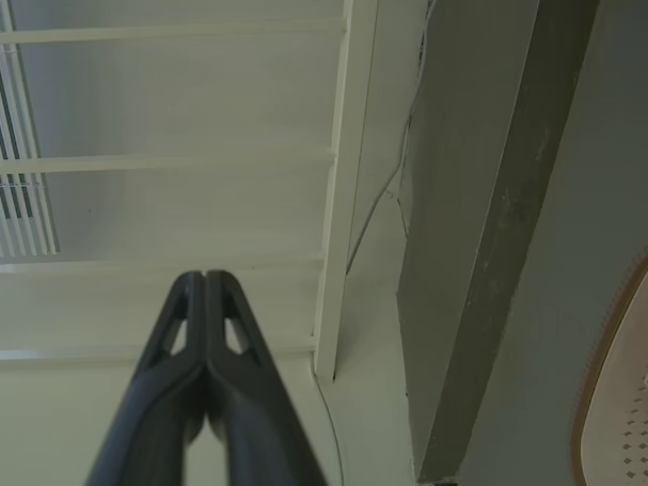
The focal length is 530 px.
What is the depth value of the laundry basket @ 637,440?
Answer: It's 52.7 centimeters away.
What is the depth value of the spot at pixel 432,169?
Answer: It's 96.4 centimeters away.
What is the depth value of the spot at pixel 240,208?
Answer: It's 108.8 centimeters away.
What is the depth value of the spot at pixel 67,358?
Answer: It's 94.7 centimeters away.
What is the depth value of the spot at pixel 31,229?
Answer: It's 88.9 centimeters away.
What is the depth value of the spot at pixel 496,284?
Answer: It's 86.1 centimeters away.
